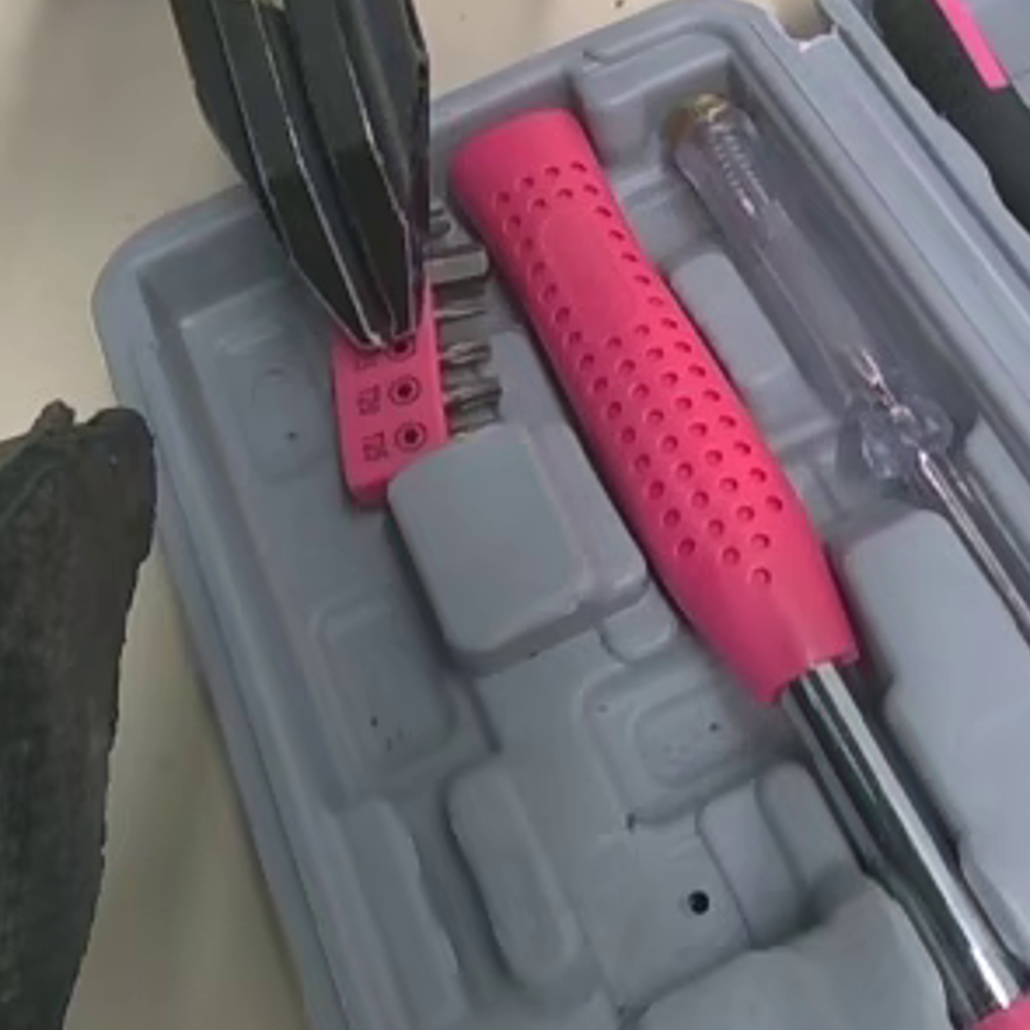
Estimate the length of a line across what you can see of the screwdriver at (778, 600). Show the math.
Real size ≈ 1.9 cm
Edge pixels: (705, 642), (830, 572)
Size in pixels = √((830 − 705)² + (642 − 572)²) = 143 px
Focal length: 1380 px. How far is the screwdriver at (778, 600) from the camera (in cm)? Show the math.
Depth = focal length × real size ÷ size in pixels = 1380 × 1.9 ÷ 143 = 18.3 cm
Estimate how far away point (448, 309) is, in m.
0.213
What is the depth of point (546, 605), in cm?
18.1
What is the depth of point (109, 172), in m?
0.250
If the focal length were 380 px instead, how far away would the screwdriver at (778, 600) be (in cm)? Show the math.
Depth = focal length × real size ÷ size in pixels = 380 × 1.9 ÷ 143 = 5.0 cm
